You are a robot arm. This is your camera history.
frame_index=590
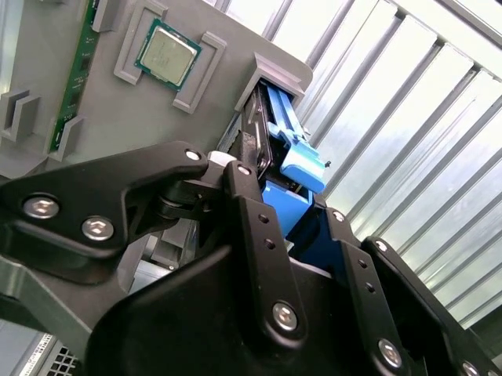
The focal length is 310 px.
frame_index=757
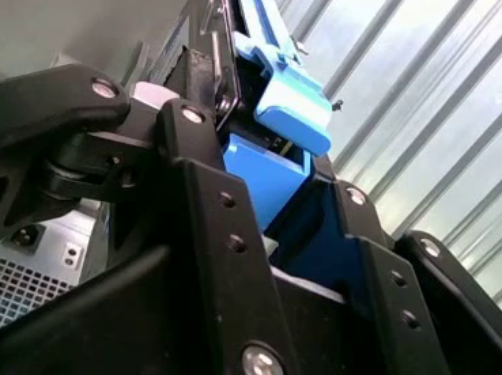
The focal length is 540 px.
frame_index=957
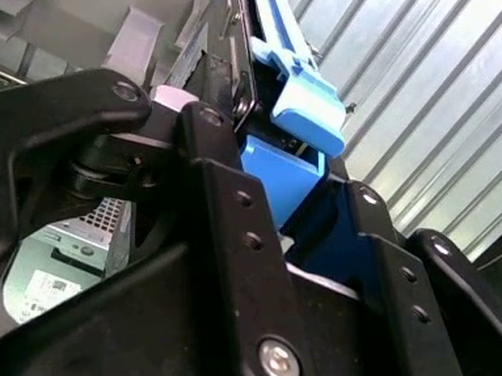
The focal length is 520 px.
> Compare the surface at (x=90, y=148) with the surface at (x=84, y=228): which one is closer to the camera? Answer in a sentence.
Of the surface at (x=90, y=148) and the surface at (x=84, y=228), the one in front from the camera's view is the surface at (x=90, y=148).
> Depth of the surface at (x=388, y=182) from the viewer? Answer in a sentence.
From the lens, the surface at (x=388, y=182) is about 557 millimetres away.
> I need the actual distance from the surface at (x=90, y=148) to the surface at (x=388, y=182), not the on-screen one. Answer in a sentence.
A string stretched from the surface at (x=90, y=148) to the surface at (x=388, y=182) would measure 490 millimetres.
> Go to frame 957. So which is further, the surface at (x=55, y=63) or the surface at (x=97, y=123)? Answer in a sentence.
When the surface at (x=55, y=63) and the surface at (x=97, y=123) are compared by camera distance, the farther is the surface at (x=55, y=63).
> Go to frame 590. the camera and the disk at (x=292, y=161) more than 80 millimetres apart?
Yep
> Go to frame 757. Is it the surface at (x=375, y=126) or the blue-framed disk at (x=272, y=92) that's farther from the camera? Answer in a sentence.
As for the surface at (x=375, y=126) and the blue-framed disk at (x=272, y=92), the farther away is the surface at (x=375, y=126).
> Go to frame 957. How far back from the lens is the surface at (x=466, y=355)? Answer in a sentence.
Seen from the camera, the surface at (x=466, y=355) lies at a depth of 106 millimetres.
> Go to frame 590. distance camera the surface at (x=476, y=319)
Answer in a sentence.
The estimated depth of the surface at (x=476, y=319) from the camera is 409 millimetres.
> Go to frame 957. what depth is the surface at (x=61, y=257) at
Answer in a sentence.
The surface at (x=61, y=257) has a depth from the camera of 377 millimetres.
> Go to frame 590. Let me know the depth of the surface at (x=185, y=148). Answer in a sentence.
The distance from the camera to the surface at (x=185, y=148) is 116 millimetres.
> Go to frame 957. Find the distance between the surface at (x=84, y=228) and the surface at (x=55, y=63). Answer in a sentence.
The distance from the surface at (x=84, y=228) to the surface at (x=55, y=63) is 183 millimetres.
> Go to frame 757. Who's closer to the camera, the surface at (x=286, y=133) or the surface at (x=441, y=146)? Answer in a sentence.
For the surface at (x=286, y=133) versus the surface at (x=441, y=146), closer to the camera is the surface at (x=286, y=133).
